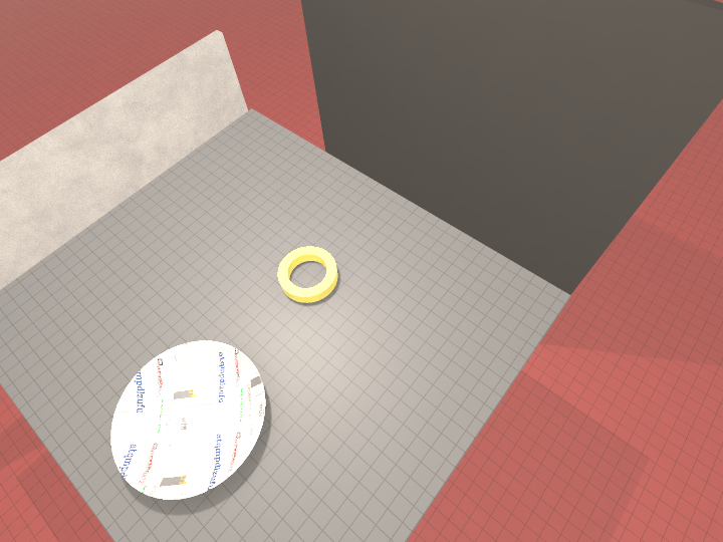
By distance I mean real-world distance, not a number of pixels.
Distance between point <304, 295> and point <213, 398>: 23.4 cm
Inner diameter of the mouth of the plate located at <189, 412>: 24.1 cm
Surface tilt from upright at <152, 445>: 90 deg
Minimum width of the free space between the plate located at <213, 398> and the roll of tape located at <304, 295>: 13.6 cm
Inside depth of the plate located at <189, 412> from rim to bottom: 2.6 cm
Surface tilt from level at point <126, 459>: 41 deg
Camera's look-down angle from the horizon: 59 deg
